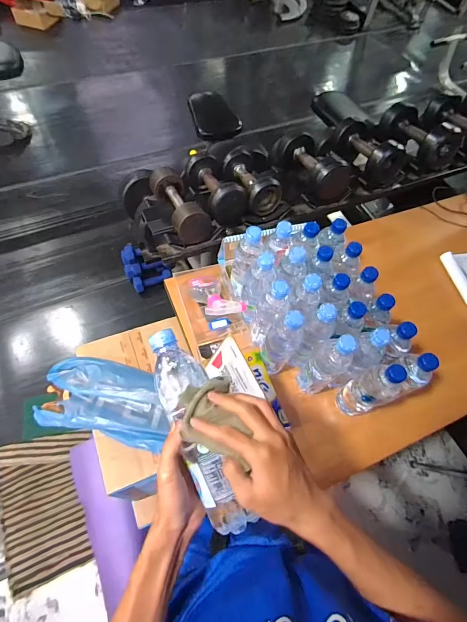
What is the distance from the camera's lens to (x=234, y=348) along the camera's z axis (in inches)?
24.34

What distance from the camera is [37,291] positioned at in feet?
6.23

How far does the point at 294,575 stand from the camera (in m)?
0.40

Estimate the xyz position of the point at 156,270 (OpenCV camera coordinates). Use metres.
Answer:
(-0.433, -0.228, 1.912)

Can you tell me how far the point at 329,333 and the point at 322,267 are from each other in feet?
0.51

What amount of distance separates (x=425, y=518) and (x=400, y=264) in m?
1.20

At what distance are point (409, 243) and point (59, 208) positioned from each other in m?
2.05

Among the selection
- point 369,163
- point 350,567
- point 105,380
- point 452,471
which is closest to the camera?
point 350,567

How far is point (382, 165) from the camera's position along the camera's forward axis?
104.4 centimetres

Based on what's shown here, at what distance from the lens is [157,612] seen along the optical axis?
0.35m

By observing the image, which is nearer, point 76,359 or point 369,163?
point 76,359

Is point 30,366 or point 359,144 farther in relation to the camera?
point 30,366

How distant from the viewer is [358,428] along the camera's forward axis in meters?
0.77

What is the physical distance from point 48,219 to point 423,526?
2.58 m

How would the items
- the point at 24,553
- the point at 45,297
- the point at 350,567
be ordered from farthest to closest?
the point at 45,297
the point at 24,553
the point at 350,567

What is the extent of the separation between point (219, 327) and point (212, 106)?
168.0 cm

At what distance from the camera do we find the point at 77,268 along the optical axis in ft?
6.32

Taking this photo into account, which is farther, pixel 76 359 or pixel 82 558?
pixel 82 558

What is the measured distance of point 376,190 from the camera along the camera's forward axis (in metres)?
1.11

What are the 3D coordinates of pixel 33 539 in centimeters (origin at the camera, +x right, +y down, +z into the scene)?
(-77.4, 88.7, 131.2)

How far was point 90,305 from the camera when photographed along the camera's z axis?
186.0cm

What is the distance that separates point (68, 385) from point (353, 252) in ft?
2.28

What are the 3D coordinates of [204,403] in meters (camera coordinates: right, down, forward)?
(-0.033, 0.103, 0.378)
